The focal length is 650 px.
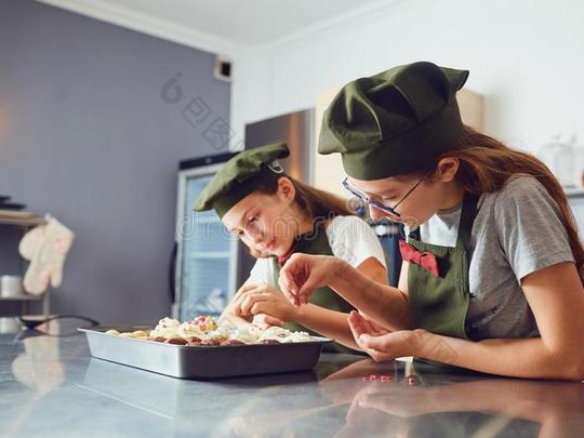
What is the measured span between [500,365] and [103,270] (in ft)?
11.9

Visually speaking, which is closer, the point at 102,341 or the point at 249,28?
the point at 102,341

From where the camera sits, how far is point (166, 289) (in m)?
4.64

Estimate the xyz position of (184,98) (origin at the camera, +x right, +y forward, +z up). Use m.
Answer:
(-0.79, 4.81, 0.88)

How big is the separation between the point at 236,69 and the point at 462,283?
13.8 ft

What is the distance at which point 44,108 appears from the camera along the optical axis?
413 cm

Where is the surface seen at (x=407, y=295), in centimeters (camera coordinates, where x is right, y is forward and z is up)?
(23, 130, -15)

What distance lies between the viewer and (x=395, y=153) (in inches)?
40.9

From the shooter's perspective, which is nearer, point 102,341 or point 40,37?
point 102,341

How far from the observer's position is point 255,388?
0.94 meters

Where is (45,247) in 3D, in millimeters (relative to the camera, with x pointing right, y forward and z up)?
(-1414, 3785, -162)

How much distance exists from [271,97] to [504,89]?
193 cm

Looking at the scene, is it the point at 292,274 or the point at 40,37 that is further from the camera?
the point at 40,37

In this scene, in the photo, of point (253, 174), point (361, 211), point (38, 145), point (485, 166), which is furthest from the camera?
point (38, 145)

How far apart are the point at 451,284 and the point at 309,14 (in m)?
3.49

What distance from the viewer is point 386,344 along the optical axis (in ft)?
3.55

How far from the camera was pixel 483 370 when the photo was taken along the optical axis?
3.53ft

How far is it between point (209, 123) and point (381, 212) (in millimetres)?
3969

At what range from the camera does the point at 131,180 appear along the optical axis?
450 centimetres

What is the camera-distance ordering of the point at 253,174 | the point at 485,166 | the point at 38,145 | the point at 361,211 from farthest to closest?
the point at 38,145, the point at 361,211, the point at 253,174, the point at 485,166

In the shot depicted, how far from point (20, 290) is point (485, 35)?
2.94 m

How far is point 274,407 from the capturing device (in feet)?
2.63

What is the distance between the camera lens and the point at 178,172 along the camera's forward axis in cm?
466
